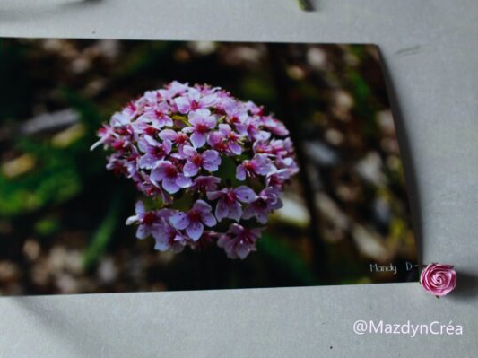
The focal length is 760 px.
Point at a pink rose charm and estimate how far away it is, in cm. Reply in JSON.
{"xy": [438, 279], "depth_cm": 27.0}
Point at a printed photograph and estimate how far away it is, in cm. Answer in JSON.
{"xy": [194, 167], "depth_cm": 26.9}
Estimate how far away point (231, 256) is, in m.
0.267
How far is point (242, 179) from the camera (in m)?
0.271
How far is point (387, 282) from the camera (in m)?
0.273
